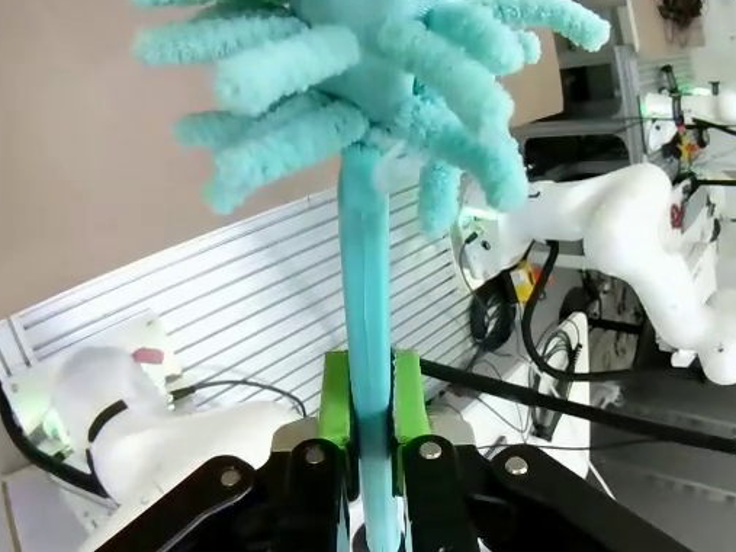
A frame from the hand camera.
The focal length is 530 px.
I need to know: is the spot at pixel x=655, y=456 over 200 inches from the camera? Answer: Nope
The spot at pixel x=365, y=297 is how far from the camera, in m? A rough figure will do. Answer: About 0.11 meters
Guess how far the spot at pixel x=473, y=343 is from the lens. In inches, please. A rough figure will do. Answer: About 46 inches
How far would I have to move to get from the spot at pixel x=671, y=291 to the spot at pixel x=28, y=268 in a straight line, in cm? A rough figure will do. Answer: About 96 centimeters
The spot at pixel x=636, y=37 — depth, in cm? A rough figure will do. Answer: About 151 centimeters
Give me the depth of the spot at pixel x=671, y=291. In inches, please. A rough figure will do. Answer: About 33 inches
